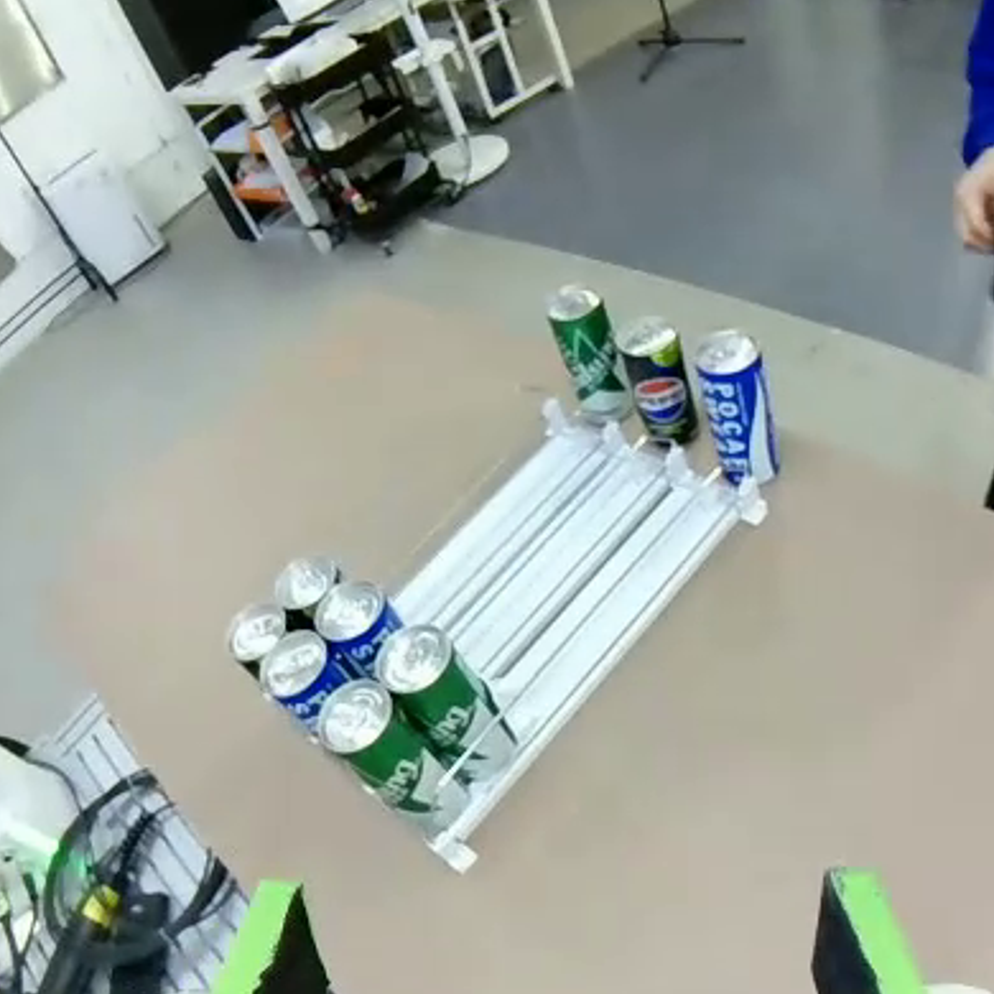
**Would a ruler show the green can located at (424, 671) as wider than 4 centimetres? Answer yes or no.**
yes

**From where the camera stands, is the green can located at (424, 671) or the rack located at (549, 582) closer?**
the green can

